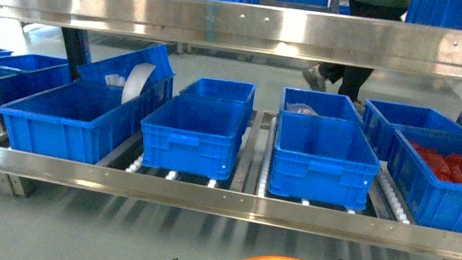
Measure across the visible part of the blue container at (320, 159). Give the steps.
True size ≈ 32.5 cm
Edges: (274, 152), (378, 169)
Apparent size = √((378 − 274)² + (169 − 152)²) = 105 px
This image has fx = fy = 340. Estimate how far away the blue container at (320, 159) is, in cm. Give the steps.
Distance from the camera = focal length × true size ÷ apparent size = 340 × 32.5 ÷ 105 = 105.2 cm
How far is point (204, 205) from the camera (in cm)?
114.9
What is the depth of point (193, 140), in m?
1.142
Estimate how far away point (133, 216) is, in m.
1.530
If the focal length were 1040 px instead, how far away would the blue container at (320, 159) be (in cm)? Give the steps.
Distance from the camera = focal length × true size ÷ apparent size = 1040 × 32.5 ÷ 105 = 321.9 cm
